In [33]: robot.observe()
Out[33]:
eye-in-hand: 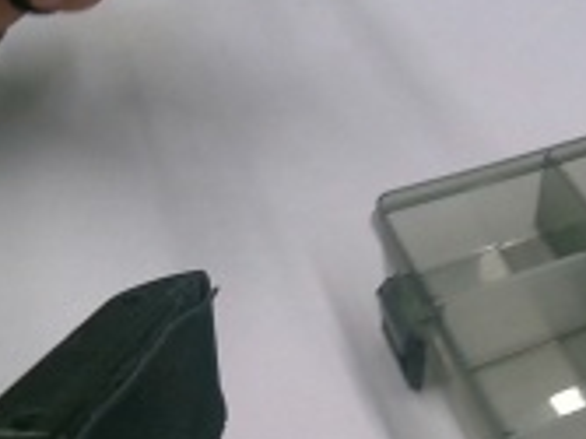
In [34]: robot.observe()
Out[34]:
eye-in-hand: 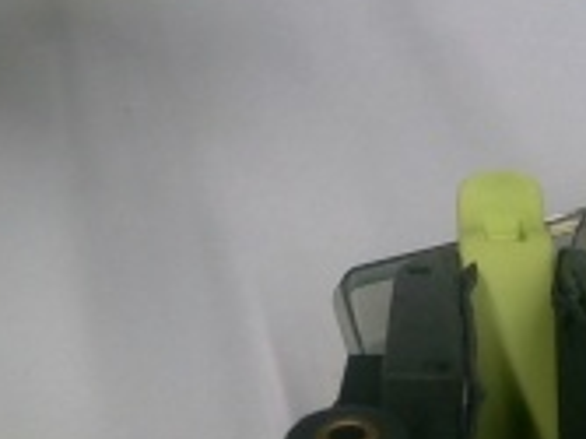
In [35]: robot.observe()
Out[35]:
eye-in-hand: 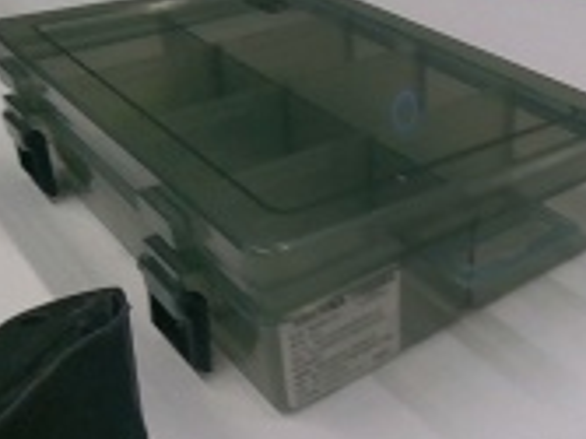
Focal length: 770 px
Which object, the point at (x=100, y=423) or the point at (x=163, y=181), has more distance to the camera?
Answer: I'd go with the point at (x=163, y=181).
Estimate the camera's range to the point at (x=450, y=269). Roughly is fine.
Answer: The depth is 200 mm.
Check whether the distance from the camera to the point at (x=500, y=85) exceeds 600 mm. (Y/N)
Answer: N
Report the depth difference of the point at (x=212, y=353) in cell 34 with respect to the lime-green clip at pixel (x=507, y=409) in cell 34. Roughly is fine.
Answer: The point at (x=212, y=353) in cell 34 sits 137 mm further back.
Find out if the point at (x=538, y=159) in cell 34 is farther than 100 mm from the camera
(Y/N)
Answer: Y
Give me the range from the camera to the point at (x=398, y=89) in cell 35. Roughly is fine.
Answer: 291 mm.
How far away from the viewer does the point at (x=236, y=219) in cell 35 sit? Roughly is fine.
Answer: Somewhere near 178 mm.
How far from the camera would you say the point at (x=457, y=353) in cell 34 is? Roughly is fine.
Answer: It's roughly 72 mm from the lens.
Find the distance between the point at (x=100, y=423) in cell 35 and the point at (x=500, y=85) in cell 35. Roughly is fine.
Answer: The distance is about 209 mm.
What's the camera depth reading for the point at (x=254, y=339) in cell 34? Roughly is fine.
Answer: Roughly 221 mm.
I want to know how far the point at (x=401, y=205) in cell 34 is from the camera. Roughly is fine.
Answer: It's about 239 mm away.
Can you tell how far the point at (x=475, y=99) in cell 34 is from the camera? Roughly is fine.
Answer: The point at (x=475, y=99) in cell 34 sits about 258 mm away.
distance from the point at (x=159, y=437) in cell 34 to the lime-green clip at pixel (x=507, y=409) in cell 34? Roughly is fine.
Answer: Approximately 143 mm.
